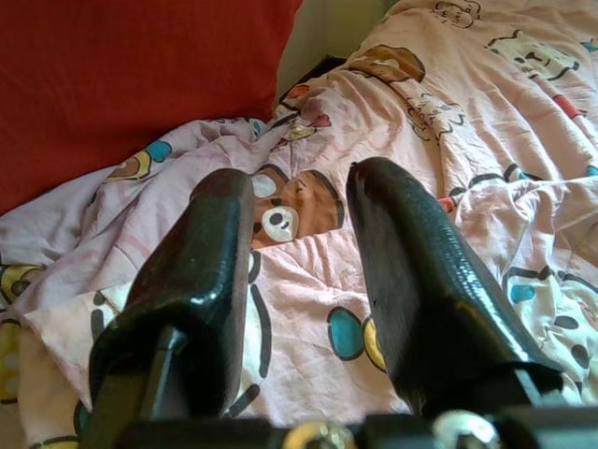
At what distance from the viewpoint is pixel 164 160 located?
0.520 metres

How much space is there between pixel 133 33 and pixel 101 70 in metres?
0.051

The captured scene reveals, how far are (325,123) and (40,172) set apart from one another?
1.369ft

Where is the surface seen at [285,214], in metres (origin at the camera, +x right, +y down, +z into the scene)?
(-0.012, -0.008, 0.500)

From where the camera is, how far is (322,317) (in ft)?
1.237

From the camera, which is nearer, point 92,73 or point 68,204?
point 92,73

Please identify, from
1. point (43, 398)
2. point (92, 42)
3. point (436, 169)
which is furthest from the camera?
point (436, 169)

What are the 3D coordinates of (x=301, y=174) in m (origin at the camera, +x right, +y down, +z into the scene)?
(0.010, -0.067, 0.547)

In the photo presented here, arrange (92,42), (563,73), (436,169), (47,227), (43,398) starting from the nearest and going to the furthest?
(43,398) < (92,42) < (47,227) < (436,169) < (563,73)

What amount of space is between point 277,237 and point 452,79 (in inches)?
20.81

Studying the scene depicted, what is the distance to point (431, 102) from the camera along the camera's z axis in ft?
2.170

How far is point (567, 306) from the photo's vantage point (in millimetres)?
396

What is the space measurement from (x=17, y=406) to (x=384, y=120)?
2.002 ft

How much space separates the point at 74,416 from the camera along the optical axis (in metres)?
0.291

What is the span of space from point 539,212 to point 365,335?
27.1 centimetres

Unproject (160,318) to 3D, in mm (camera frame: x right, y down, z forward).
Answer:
(-23, 17, 65)

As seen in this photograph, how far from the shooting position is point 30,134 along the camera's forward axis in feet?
1.234

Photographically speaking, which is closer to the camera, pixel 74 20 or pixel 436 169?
pixel 74 20

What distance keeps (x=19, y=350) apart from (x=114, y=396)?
35.7 centimetres

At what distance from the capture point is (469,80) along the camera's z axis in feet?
2.417

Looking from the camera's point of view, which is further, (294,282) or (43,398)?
(294,282)

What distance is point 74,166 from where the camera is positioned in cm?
46.3

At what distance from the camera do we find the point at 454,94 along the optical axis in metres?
0.696
